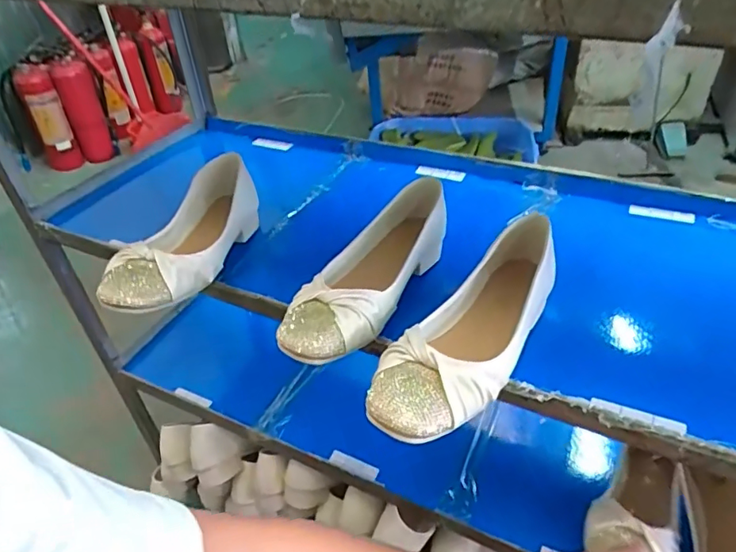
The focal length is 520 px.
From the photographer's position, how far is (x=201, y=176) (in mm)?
596

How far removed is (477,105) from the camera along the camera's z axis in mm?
2154

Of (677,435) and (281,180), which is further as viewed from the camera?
(281,180)

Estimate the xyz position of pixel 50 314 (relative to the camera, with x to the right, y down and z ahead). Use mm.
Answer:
(-961, 116, 1558)

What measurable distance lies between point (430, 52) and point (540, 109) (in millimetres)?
481

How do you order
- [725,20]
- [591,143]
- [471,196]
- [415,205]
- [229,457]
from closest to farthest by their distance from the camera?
[725,20] < [415,205] < [471,196] < [229,457] < [591,143]

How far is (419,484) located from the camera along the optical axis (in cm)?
72.0

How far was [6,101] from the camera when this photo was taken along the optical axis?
1.956 metres

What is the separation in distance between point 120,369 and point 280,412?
273mm

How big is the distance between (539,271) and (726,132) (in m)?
1.883

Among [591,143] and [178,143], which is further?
[591,143]

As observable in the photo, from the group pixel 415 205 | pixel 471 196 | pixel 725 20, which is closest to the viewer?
pixel 725 20

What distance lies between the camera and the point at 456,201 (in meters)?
0.673

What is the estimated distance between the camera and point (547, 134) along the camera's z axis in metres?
1.967

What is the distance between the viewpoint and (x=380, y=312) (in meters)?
0.438

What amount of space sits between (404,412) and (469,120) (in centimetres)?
191.8

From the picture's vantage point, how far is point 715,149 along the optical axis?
1.875 m

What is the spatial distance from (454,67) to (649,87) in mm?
700

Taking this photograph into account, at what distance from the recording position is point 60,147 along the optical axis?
205.0 centimetres

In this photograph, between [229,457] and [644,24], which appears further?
[229,457]

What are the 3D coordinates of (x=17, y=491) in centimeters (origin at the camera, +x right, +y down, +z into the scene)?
(-15.2, 9.4, 22.4)

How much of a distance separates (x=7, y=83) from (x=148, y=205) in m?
1.623

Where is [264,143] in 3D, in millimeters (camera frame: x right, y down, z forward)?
(-166, -213, 827)
